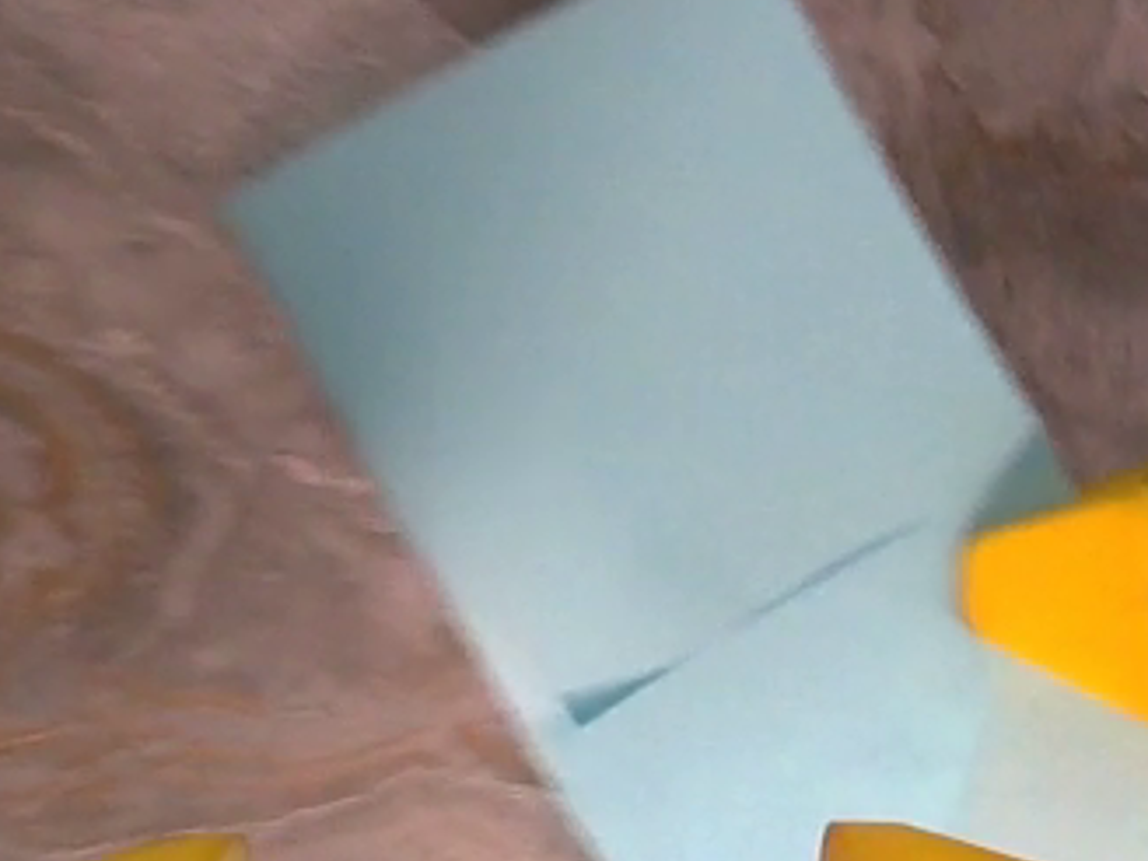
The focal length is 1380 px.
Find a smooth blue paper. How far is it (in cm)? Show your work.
Pixel: (652, 358)
Opposite edges: (520, 719), (1036, 423)
Size in pixels = sqrt((1036 - 520)^2 + (719 - 423)^2) = 595 px
Actual size ≈ 10.2 cm
Distance from the camera = focal length * actual size / size in pixels = 1380 * 10.2 / 595 = 23.7 cm
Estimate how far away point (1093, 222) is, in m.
0.308
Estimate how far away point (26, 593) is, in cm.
19.2
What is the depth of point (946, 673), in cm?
22.9
